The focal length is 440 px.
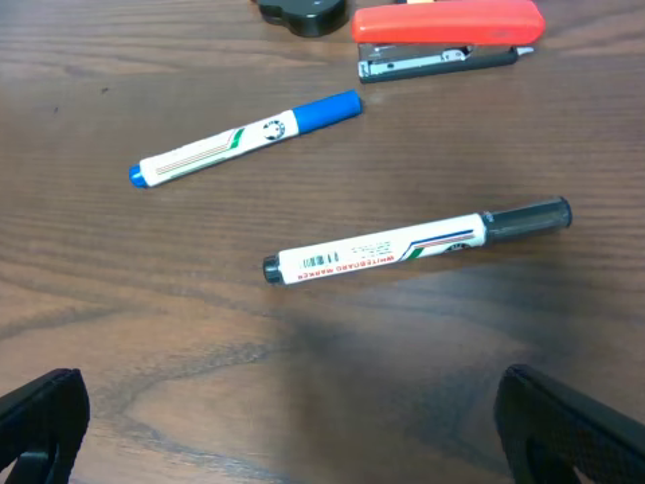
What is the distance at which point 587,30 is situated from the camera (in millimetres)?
274

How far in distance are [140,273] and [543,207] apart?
198 mm

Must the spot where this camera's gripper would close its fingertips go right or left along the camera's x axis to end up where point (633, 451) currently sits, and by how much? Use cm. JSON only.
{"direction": "right", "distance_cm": 5.2}

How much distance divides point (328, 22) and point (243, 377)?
23.8 cm

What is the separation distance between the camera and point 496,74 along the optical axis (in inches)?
10.41

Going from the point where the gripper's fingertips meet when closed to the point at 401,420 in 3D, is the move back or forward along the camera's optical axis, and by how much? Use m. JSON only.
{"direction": "forward", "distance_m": 0.082}

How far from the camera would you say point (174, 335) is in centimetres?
20.4

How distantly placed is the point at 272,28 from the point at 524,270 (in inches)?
9.39

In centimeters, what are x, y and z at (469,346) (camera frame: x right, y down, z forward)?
(6.1, 4.4, 18.8)

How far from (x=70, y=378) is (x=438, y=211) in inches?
7.09

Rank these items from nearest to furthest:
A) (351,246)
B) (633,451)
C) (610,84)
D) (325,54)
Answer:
(633,451) → (351,246) → (610,84) → (325,54)

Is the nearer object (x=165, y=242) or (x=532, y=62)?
(x=165, y=242)

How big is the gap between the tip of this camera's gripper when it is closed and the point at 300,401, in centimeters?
9.5

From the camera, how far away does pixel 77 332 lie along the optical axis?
0.687ft

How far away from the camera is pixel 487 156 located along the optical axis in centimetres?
23.6

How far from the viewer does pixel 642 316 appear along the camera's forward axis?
187 millimetres

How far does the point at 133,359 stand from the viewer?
0.655 ft

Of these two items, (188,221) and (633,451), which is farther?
(188,221)

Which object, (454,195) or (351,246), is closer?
(351,246)

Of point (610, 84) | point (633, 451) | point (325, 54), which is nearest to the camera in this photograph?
point (633, 451)

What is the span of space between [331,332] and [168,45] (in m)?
0.257

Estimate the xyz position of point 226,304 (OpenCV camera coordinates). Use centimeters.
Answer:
(-4.7, 3.0, 20.9)

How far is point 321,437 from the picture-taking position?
176mm

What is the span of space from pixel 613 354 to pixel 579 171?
92 millimetres

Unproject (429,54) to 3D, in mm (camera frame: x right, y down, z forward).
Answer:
(62, -110, 261)

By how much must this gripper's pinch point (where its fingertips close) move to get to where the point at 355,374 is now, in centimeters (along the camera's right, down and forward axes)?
(2.2, 2.2, 9.2)

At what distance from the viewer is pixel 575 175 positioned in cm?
22.4
